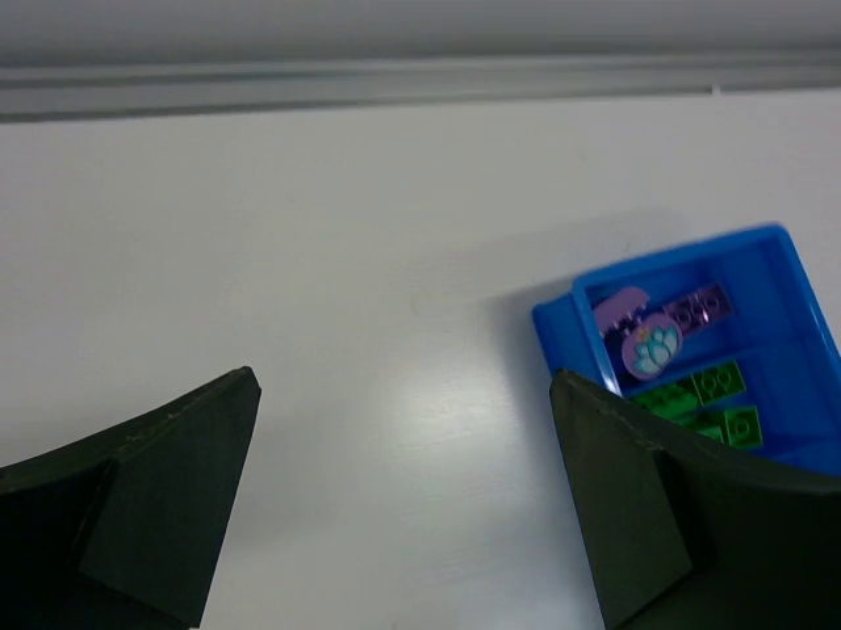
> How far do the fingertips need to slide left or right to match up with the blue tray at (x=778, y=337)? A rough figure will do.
0.30m right
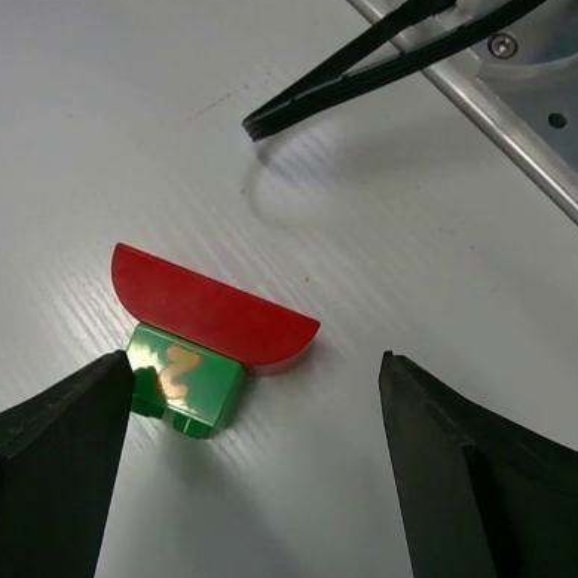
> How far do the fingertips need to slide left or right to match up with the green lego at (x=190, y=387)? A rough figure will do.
0.02m left
